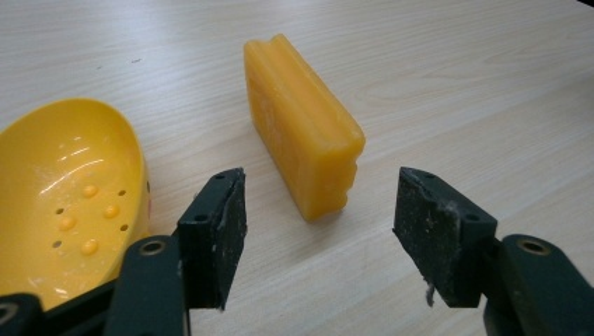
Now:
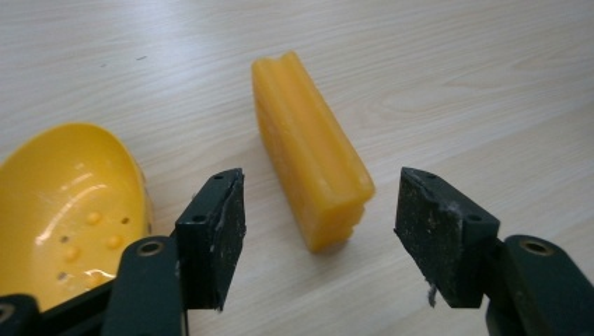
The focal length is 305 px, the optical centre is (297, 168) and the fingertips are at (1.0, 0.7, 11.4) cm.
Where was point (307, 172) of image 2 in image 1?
[300, 127]
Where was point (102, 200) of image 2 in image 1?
[99, 175]
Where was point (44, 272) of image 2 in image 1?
[39, 241]
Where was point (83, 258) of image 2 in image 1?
[79, 227]
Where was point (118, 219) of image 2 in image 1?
[115, 191]
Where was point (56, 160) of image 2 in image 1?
[54, 134]
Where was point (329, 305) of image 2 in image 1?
[328, 270]
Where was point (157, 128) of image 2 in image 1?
[152, 118]
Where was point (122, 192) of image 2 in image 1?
[120, 167]
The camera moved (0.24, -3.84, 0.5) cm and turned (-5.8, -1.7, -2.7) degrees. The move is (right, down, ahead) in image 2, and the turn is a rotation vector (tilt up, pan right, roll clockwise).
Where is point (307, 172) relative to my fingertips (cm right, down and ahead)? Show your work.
Same point in image 1: (300, 127)
Lens distortion: small
Without the rotation = (300, 127) rotated by (5.8, 1.7, 2.7) degrees = (312, 95)
Shift in y = 95 - 172 = -77 px
Pixels from centre = 95 - 168 = -73 px
Depth = (focal length × move down - pixels from centre × move ahead) / shift = (305 × (-3.84) - (-73) × 0.5) / (-77) = (-1171.2 - (-36.5)) / (-77) = -1134.7 / (-77) = 14.7 cm
Right of the camera = (x - centre x) × depth / focal length = (307 - 297) × 14.7 / 305 = 0.5 cm
Down from the camera = (y - centre y) × depth / focal length = (172 - 168) × 14.7 / 305 = 0.2 cm
From the fingertips = (right, down, depth) - fingertips = (0.5, 0.2, 14.7) - (1.0, 0.7, 11.4) = (-0.5, -0.5, 3.3) cm
Would closing now pinch that exact spot? no
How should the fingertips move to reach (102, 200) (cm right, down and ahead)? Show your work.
Same point in image 1: (99, 175)
Lens distortion: small
Without the rotation = (99, 175) rotated by (5.8, 1.7, 2.7) degrees = (111, 135)
Shift in y = 135 - 200 = -65 px
Pixels from centre = 135 - 168 = -33 px
Depth = (focal length × move down - pixels from centre × move ahead) / shift = (305 × (-3.84) - (-33) × 0.5) / (-65) = (-1171.2 - (-16.5)) / (-65) = -1154.7 / (-65) = 17.8 cm
Right of the camera = (x - centre x) × depth / focal length = (102 - 297) × 17.8 / 305 = -11.4 cm
Down from the camera = (y - centre y) × depth / focal length = (200 - 168) × 17.8 / 305 = 1.9 cm
From the fingertips = (right, down, depth) - fingertips = (-11.4, 1.9, 17.8) - (1.0, 0.7, 11.4) = (-12.4, 1.2, 6.4) cm
Would closing now pinch that exact spot? no
